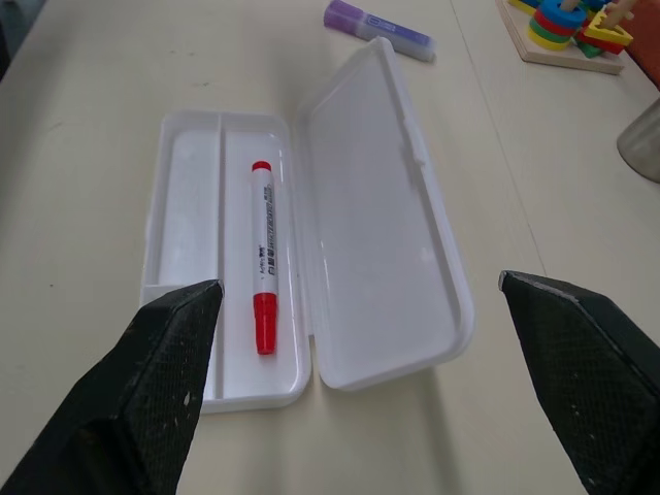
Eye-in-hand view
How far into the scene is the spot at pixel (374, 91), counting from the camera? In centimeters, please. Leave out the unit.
24.0
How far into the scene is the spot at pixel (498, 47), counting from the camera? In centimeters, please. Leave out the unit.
46.2
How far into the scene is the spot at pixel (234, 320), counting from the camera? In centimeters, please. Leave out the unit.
22.9
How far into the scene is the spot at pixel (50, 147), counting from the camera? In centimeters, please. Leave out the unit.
27.7
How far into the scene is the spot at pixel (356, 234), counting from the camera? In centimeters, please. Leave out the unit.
22.2
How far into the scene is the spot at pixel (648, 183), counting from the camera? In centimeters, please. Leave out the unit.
39.1
